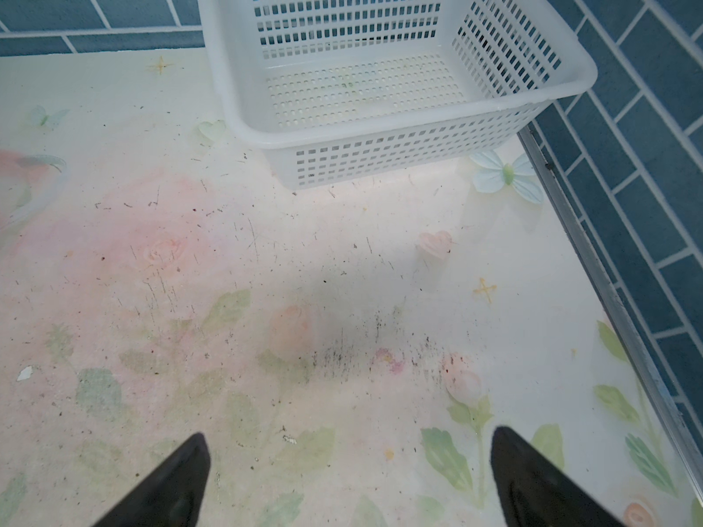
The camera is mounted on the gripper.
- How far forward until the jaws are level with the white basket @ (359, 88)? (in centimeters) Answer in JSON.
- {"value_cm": 41}
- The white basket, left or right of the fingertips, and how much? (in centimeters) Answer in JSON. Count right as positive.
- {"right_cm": 2}
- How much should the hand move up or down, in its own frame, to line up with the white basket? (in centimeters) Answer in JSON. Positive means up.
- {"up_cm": 12}
